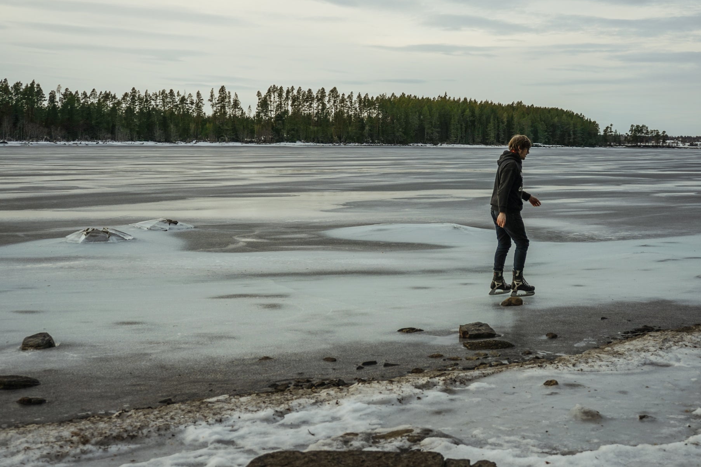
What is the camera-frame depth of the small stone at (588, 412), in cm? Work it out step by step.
Opposite edges: (571, 409), (601, 419)
Real size across the line of sight ≈ 19.7 cm
Size in pixels = √((601 − 571)² + (419 − 409)²) = 32 px
Focal length ≈ 690 px
Depth = focal length × real size / size in pixels = 690 × 19.7 / 32 = 424.8 cm
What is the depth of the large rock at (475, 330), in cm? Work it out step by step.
Opposite edges: (459, 334), (496, 332)
Real size across the line of sight ≈ 33.7 cm
Size in pixels = √((496 − 459)² + (334 − 332)²) = 37 px
Depth = focal length × real size / size in pixels = 690 × 33.7 / 37 = 628.5 cm
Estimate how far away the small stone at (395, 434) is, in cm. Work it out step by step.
Opposite edges: (372, 438), (413, 430)
Real size across the line of sight ≈ 24.7 cm
Size in pixels = √((413 − 372)² + (438 − 430)²) = 42 px
Depth = focal length × real size / size in pixels = 690 × 24.7 / 42 = 405.8 cm
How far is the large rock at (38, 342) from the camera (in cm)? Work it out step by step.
Opposite edges: (20, 348), (54, 342)
Real size across the line of sight ≈ 29.6 cm
Size in pixels = √((54 − 20)² + (348 − 342)²) = 35 px
Depth = focal length × real size / size in pixels = 690 × 29.6 / 35 = 583.5 cm
